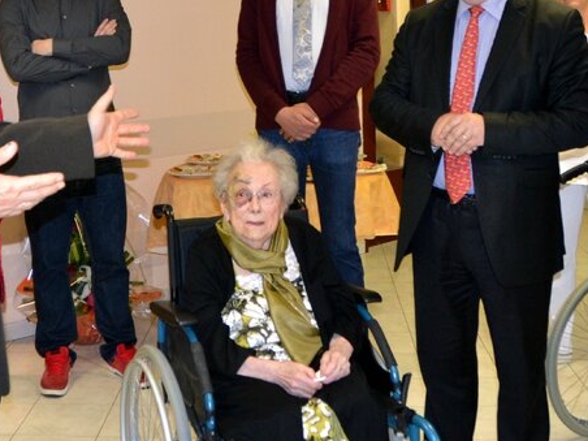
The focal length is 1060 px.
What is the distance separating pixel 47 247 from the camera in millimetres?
4174

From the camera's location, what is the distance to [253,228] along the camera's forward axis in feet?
9.38

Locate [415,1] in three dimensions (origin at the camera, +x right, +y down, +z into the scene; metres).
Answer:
(0.82, -1.47, 7.08)

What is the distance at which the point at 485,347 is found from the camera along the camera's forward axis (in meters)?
4.64

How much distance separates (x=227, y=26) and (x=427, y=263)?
327 cm

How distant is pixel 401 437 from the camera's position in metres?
2.63

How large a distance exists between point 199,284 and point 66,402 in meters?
1.60

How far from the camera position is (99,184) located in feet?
13.7

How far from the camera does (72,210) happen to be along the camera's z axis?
419cm

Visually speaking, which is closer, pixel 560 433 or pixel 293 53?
pixel 560 433

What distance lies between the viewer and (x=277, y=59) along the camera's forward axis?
4.38 m

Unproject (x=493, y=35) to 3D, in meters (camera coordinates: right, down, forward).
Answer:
(0.53, -0.49, 2.79)

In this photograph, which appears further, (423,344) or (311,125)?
(311,125)

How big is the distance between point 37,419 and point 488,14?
2274 mm

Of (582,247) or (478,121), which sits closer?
(478,121)

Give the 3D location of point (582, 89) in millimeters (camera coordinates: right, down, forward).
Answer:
(752, -343, 2760)

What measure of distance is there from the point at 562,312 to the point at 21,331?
263 cm

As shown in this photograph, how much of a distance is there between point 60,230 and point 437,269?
183 centimetres

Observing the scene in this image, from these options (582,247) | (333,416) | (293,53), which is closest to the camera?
(333,416)

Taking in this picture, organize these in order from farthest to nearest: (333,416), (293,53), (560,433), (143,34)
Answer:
(143,34) > (293,53) > (560,433) > (333,416)

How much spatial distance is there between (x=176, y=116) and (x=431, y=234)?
305 centimetres

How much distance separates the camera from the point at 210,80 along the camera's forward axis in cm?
588

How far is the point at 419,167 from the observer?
2891 mm
